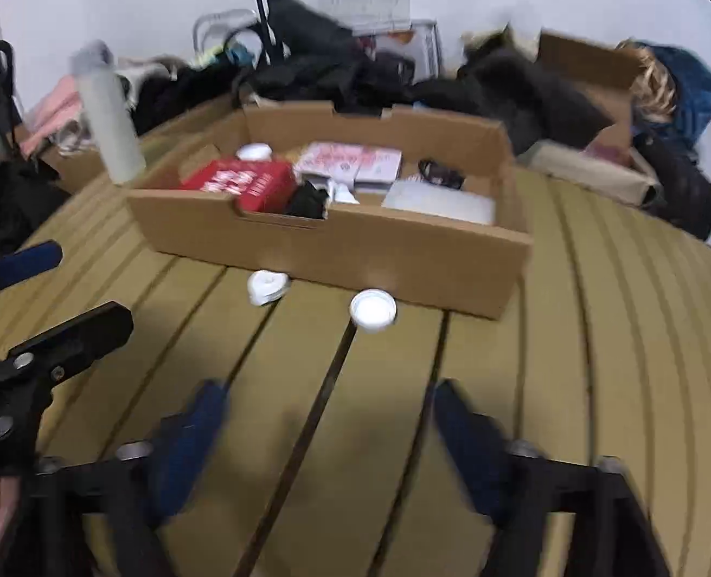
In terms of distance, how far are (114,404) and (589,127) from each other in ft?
1.96

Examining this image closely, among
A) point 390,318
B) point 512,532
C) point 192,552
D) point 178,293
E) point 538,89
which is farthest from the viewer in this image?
point 538,89

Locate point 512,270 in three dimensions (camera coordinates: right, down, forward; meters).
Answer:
(0.094, -0.011, 0.184)

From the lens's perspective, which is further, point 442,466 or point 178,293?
point 178,293

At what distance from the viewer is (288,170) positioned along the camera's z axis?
30.1 cm

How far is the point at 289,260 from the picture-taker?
234 millimetres

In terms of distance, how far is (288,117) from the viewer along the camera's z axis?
362 mm

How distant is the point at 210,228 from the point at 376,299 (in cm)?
13.3

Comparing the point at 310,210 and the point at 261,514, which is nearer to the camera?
the point at 261,514

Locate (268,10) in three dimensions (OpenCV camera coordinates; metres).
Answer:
(-0.186, -0.661, 0.564)

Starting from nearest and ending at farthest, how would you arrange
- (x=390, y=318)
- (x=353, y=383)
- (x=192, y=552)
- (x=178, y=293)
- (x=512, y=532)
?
(x=512, y=532), (x=192, y=552), (x=353, y=383), (x=390, y=318), (x=178, y=293)

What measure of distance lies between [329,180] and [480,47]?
0.60 metres

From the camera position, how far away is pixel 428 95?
0.62m

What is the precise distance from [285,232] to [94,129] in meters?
0.39

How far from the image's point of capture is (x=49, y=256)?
138 mm

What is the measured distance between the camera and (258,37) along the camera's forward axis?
0.71 m

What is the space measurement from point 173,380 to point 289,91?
1.857ft

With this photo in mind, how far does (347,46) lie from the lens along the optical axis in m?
0.61

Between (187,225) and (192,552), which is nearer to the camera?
(192,552)

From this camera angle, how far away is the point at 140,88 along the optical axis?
513mm

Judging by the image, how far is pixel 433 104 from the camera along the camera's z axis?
2.054 feet

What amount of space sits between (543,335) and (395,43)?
79.8 centimetres

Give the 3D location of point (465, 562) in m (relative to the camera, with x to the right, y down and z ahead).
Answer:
(0.059, 0.137, 0.120)
